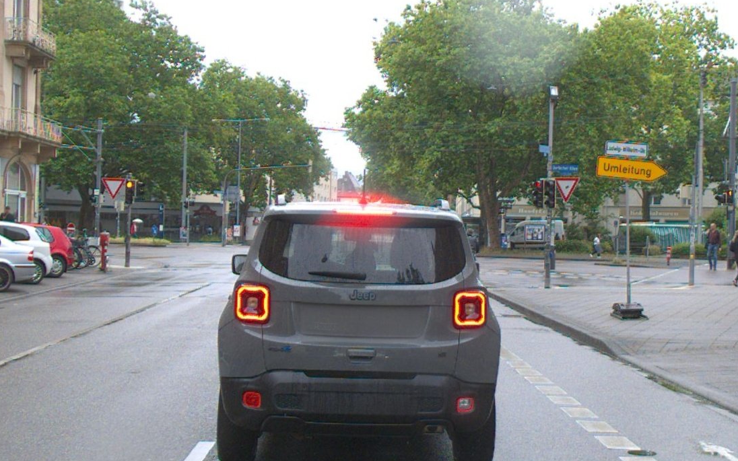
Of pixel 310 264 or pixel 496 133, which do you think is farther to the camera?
pixel 496 133

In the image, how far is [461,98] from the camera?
73.8 m

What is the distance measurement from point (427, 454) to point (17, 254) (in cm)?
2076

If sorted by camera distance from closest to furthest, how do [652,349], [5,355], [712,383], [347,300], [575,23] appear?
[347,300] < [712,383] < [5,355] < [652,349] < [575,23]

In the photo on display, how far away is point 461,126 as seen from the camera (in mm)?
74702

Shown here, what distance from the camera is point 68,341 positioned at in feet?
48.4

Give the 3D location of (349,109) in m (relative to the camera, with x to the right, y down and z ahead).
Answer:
(-1.38, -8.33, 78.66)

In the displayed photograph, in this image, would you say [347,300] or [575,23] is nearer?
[347,300]

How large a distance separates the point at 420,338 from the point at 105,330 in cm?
1106

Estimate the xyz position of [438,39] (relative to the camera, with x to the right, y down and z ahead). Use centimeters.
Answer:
(480, -1258, 7485)

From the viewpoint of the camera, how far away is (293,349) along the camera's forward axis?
6379 mm

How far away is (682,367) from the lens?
41.6 feet

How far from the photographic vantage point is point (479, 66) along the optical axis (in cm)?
7347

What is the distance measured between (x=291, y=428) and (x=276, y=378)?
0.29 meters

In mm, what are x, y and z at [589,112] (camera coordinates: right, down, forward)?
(14709, -7514, 71984)

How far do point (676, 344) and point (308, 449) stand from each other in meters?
9.30

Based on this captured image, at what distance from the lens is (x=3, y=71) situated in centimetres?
4346

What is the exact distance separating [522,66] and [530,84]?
4.05 ft

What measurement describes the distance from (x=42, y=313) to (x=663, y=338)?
11404 mm

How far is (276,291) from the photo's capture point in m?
6.44

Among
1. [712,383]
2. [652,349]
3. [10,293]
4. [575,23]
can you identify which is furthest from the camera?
[575,23]

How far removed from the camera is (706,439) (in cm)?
827

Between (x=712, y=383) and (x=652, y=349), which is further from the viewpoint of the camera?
(x=652, y=349)
